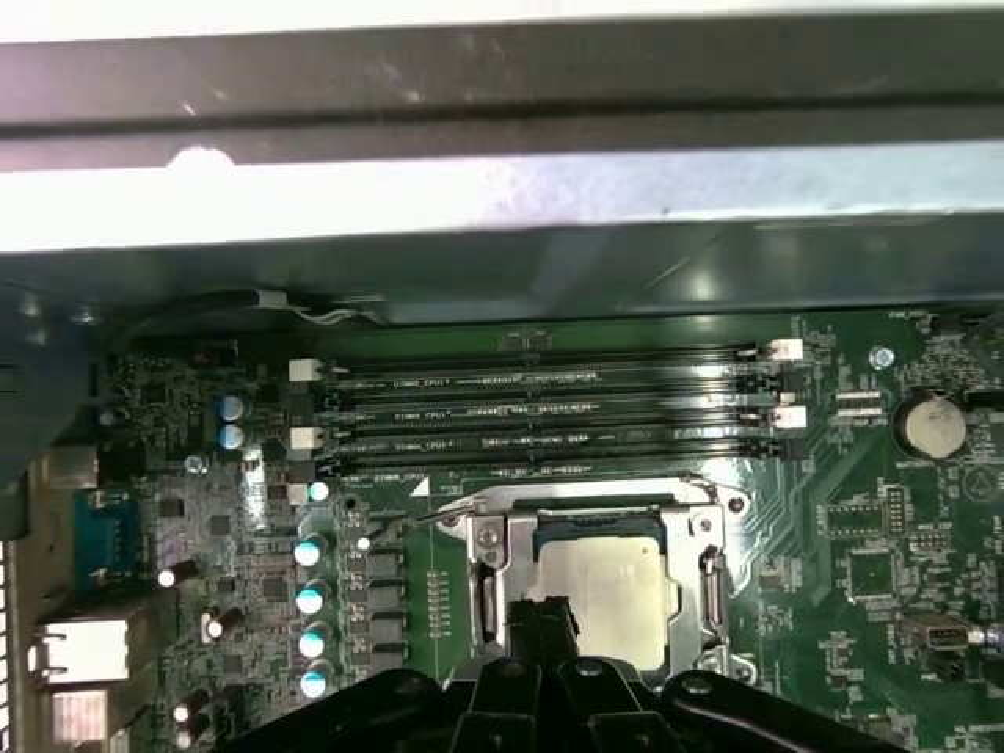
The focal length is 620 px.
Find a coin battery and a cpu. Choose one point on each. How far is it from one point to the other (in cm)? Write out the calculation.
Coin battery: pixel (931, 424), depth ≈ 20.2 cm
Cpu: pixel (604, 589), depth ≈ 19.7 cm
Gap in the image plane ≈ 12.0 cm
Depth gap = 20.2 - 19.7 = 0.5 cm
Total distance = √(gap in the image plane² + depth gap²) = √(12.0² + 0.5²) = 12.0 cm
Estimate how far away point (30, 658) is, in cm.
17.0
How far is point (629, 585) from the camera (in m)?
0.197
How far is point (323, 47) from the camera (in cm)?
5.4
